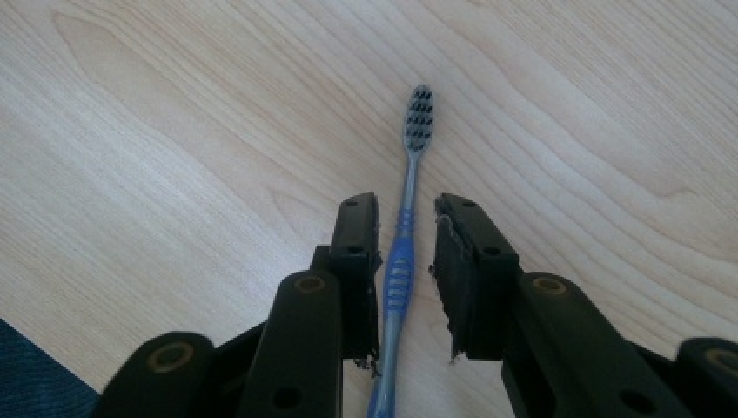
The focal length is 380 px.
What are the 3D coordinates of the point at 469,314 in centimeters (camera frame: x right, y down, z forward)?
(2.1, 2.2, 8.0)

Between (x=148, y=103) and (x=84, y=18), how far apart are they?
0.05 meters

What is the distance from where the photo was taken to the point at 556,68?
17.7 centimetres

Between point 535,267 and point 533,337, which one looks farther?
point 535,267

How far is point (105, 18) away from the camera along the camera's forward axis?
17.1 cm

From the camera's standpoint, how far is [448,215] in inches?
3.92

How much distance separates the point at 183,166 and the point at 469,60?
141mm

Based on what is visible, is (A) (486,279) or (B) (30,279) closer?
(A) (486,279)

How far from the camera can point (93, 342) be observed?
17.6cm

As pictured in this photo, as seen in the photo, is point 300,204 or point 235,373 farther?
point 300,204

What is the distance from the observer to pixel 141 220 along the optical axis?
17.5 cm

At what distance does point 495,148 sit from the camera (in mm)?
178

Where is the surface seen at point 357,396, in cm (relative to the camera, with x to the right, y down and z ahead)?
(-0.5, 9.0, 18.0)

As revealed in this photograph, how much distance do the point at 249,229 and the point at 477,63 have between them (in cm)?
13.1

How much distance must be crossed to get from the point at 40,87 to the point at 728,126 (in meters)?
0.32

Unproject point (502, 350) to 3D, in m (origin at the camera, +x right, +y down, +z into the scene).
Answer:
(0.029, 0.030, 0.081)

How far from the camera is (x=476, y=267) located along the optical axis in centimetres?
7.8

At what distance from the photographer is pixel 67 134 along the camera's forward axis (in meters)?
0.17

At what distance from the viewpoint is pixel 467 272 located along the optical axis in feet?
0.26

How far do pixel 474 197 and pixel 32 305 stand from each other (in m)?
0.21

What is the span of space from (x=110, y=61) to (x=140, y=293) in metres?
0.11
